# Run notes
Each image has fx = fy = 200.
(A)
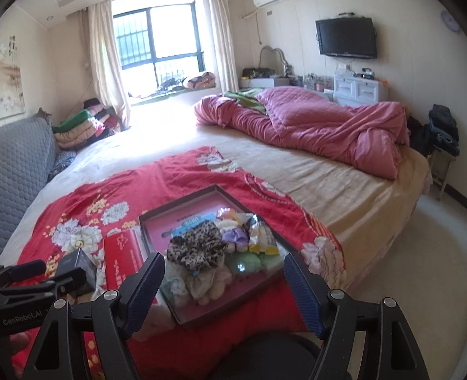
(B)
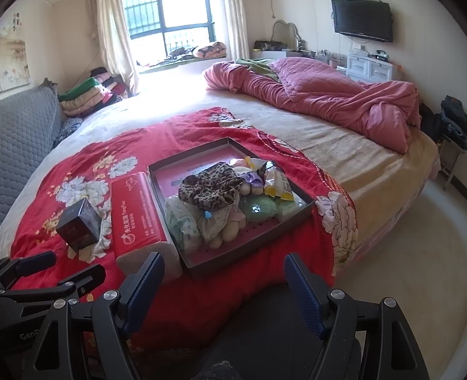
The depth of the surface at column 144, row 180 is 30.8 centimetres.
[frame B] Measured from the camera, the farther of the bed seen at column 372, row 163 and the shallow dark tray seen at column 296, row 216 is the bed.
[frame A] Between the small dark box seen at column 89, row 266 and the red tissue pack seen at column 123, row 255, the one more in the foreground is the red tissue pack.
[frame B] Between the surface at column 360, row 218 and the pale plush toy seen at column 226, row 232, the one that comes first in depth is the pale plush toy seen at column 226, row 232.
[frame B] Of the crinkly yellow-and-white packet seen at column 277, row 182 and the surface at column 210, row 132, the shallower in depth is the crinkly yellow-and-white packet seen at column 277, row 182.
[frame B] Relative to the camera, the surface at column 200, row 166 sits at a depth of 45.9 centimetres.
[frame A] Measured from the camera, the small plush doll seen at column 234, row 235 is 31.8 centimetres away.
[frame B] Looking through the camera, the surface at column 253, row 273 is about 25.7 centimetres away.
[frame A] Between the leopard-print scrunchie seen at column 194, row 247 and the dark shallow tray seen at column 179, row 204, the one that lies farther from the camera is the dark shallow tray.
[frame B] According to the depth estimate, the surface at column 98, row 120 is 110.6 centimetres from the camera.
